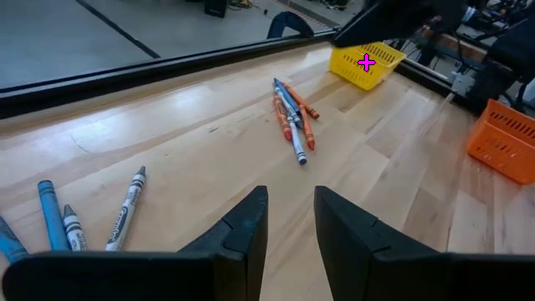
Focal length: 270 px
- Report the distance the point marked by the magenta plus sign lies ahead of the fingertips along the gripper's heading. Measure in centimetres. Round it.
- around 40 centimeters
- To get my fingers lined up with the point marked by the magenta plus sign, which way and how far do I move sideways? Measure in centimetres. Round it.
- right: 16 centimeters
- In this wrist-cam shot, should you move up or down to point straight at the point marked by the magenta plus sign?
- up
